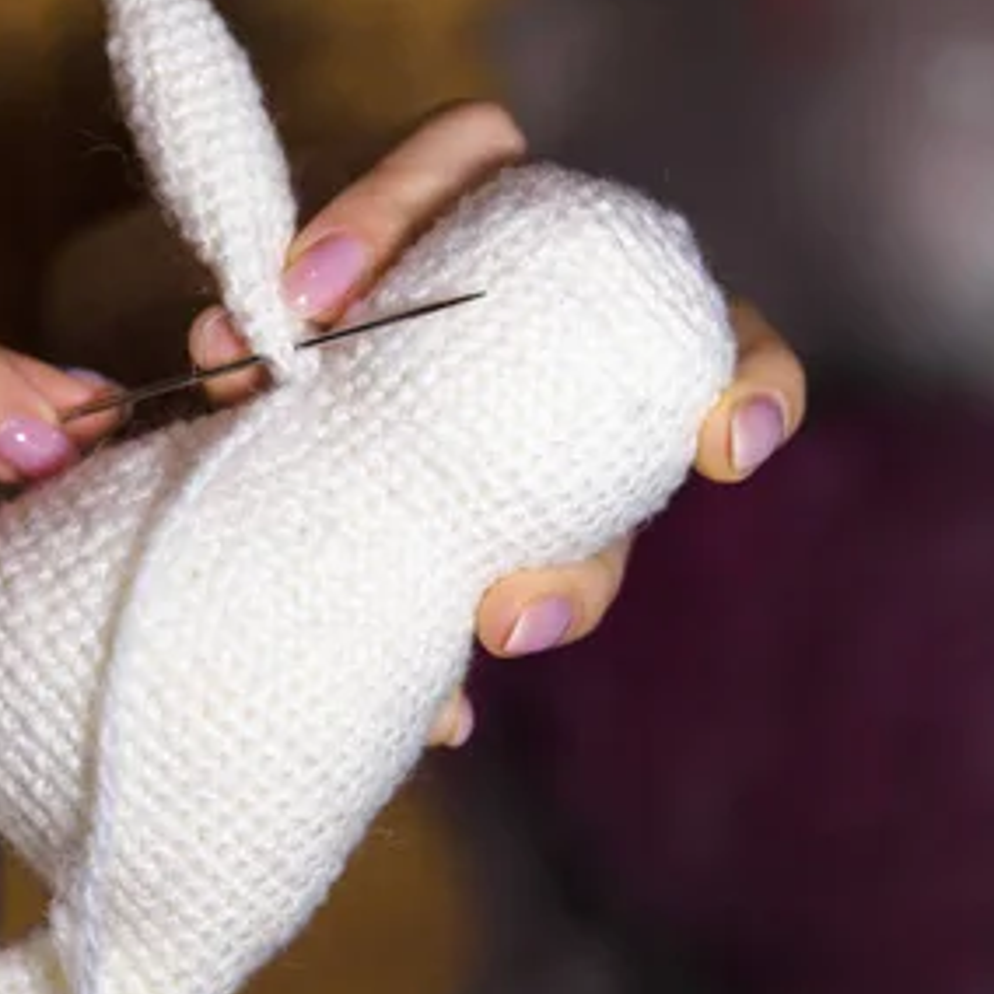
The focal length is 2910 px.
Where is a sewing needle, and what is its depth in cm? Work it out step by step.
Position in the image: (257, 358)
Edges: (64, 418), (481, 292)
Size in the image = sqrt((481 - 64)**2 + (418 - 292)**2) = 436 px
True size ~ 6.3 cm
Distance = focal length * true size / size in the image = 2910 * 6.3 / 436 = 42.0 cm
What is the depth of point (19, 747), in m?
0.399
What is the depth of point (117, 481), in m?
0.407
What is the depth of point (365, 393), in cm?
40.1
